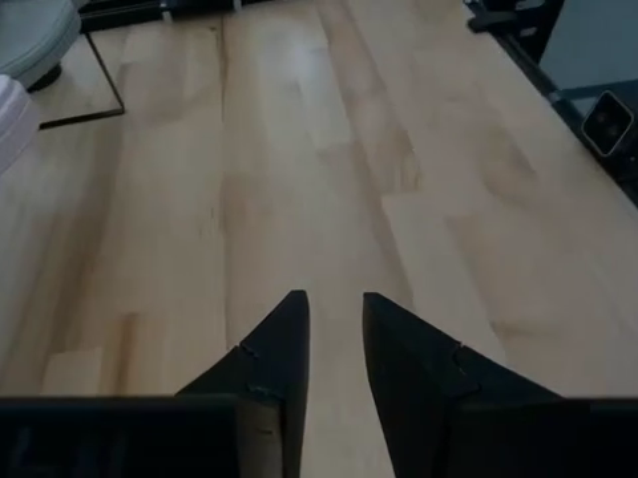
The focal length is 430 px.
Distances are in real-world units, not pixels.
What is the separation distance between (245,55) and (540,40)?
0.52 meters

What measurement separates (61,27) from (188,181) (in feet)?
0.57

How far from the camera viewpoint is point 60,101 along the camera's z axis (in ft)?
1.74

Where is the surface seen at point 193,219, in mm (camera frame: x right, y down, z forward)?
(-115, -18, 389)

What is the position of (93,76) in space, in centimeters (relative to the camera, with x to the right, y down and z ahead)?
(-30.8, -22.3, 57.0)

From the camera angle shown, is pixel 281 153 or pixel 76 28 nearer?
pixel 76 28

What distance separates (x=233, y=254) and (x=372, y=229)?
121 mm

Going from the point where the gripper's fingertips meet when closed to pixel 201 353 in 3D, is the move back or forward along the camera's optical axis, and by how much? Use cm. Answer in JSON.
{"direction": "forward", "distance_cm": 19.4}

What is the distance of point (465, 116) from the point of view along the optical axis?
467 mm

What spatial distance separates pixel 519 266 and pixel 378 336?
288 mm

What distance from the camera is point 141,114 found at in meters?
0.50

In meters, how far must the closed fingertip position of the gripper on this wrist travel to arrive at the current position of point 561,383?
0.24

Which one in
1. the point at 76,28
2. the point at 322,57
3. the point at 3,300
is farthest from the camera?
the point at 322,57

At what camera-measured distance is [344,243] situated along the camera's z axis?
36.2 cm

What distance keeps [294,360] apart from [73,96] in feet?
1.96

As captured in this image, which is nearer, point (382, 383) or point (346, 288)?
point (382, 383)

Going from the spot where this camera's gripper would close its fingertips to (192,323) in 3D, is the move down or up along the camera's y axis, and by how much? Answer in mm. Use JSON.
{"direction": "down", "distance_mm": 44}

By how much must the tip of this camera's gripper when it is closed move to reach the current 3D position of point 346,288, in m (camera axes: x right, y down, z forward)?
(0.017, 0.018, 0.224)

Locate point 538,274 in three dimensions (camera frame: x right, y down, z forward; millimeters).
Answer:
(166, 27, 334)

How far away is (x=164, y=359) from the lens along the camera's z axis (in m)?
0.30

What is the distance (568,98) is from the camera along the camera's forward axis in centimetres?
46.6

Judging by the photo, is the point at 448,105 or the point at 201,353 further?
the point at 448,105

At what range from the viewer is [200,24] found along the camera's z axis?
651 mm

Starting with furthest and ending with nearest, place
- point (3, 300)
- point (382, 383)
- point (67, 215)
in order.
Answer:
point (67, 215) → point (3, 300) → point (382, 383)

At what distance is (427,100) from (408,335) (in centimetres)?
45.7

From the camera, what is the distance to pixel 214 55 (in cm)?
58.7

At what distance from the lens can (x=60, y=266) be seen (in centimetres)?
36.1
